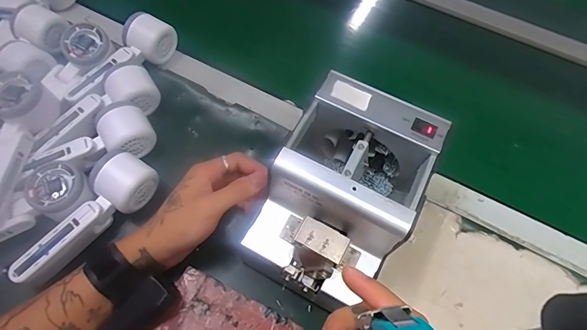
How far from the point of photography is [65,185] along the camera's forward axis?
1.292ft

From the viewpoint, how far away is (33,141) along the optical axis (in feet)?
1.36

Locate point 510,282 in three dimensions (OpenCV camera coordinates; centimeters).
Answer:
(23.6, 12.9, 43.4)

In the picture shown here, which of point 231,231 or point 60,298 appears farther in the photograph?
point 231,231

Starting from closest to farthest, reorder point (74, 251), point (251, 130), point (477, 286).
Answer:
point (74, 251) → point (477, 286) → point (251, 130)

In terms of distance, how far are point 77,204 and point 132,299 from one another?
12.4 cm

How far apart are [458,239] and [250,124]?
287 mm

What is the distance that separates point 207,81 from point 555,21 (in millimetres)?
887

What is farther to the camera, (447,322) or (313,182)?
(447,322)

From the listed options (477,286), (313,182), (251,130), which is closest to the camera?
(313,182)

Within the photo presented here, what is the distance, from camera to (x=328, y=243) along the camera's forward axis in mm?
338

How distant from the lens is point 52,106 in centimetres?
42.7

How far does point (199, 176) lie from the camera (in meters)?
0.38

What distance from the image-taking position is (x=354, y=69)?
1.75 meters

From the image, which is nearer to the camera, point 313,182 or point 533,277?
point 313,182

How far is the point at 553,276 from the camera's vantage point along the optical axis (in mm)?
440

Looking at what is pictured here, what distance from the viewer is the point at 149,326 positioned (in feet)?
1.14

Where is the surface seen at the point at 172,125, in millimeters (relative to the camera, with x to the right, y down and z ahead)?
(-159, -52, 489)

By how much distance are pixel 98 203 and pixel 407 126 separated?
32.2cm

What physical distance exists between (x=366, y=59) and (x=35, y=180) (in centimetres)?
151.4

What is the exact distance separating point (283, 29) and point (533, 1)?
2.162 feet

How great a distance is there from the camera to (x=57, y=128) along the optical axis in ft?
1.42

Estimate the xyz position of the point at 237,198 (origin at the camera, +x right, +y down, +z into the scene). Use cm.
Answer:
(-5.4, 3.2, 36.7)
